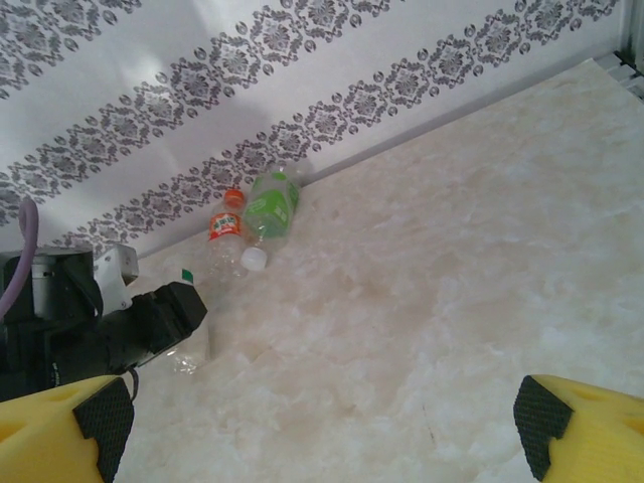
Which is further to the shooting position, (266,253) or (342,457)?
(266,253)

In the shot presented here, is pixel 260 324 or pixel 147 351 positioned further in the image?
pixel 260 324

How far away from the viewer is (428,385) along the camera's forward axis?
0.36 m

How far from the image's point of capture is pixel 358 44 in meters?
0.48

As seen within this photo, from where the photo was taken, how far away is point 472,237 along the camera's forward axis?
429 millimetres

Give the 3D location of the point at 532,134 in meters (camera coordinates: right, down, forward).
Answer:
(0.252, -0.133, 0.469)

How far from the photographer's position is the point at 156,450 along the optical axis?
46.2 cm

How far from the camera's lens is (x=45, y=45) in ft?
1.46

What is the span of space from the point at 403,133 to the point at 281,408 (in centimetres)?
40.5

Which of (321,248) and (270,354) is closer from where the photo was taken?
(270,354)

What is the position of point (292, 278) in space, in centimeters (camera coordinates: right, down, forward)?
(-3.9, 4.2, 51.7)

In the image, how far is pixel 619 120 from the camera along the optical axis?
16.81 inches

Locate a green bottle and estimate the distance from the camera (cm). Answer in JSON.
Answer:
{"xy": [270, 204], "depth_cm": 53.7}

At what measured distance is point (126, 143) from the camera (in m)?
0.55

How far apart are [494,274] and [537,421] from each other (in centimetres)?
33.4

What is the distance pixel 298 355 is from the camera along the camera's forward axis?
0.45 metres

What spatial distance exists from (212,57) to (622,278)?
486 mm

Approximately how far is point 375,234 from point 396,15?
0.26m
